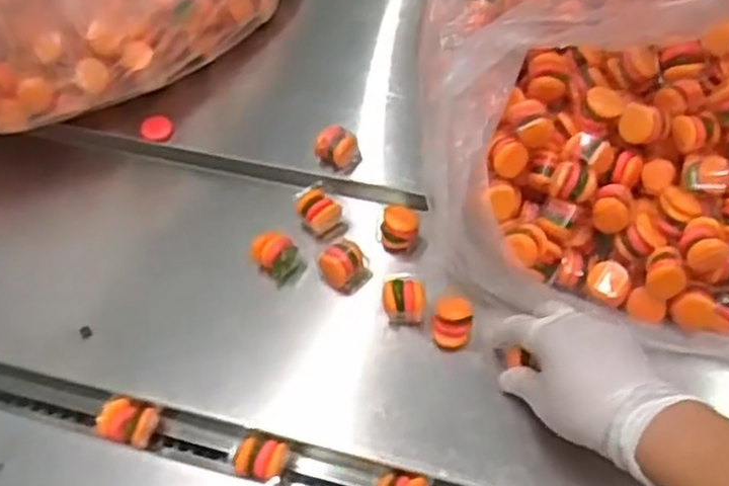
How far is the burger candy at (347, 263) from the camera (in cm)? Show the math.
Edges: (327, 244), (356, 289)
Real span ≈ 4.3 cm
Apparent span = √((356 - 327)² + (289 - 244)²) = 54 px
Focal length ≈ 800 px
Distance = focal length × real span / apparent span = 800 × 4.3 / 54 = 63.7 cm
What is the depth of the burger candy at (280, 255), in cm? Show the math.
Edges: (257, 235), (293, 276)
Real span ≈ 4.5 cm
Apparent span = √((293 - 257)² + (276 - 235)²) = 55 px
Distance = focal length × real span / apparent span = 800 × 4.5 / 55 = 65.5 cm
